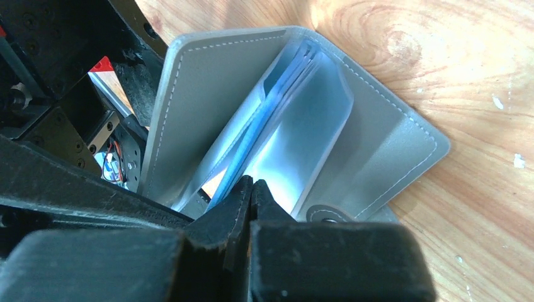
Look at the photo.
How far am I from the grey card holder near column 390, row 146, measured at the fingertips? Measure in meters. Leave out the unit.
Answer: 0.071
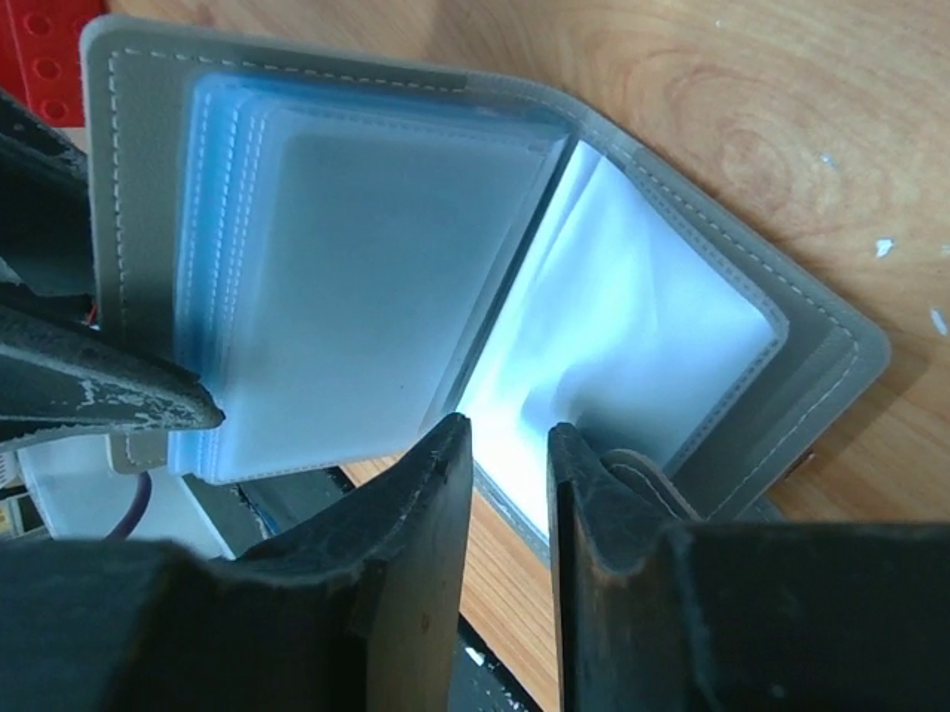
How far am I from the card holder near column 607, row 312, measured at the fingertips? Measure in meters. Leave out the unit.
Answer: 0.038
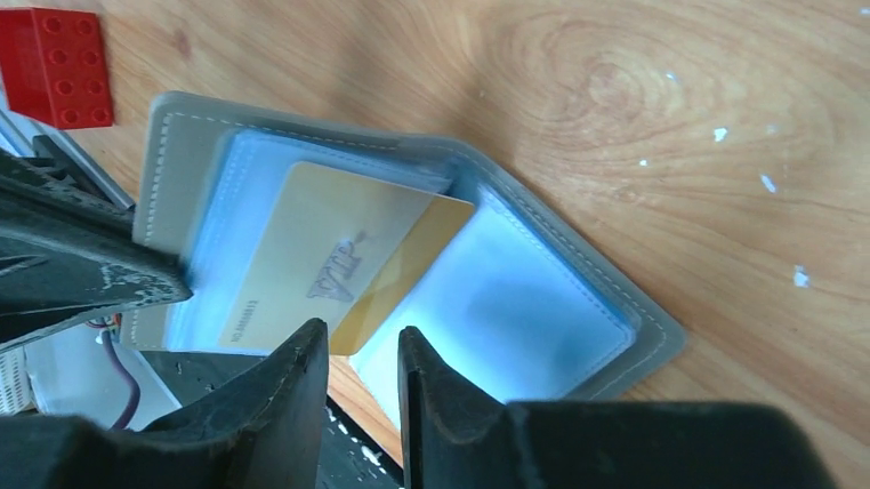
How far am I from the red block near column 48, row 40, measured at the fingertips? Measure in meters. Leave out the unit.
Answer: 0.258
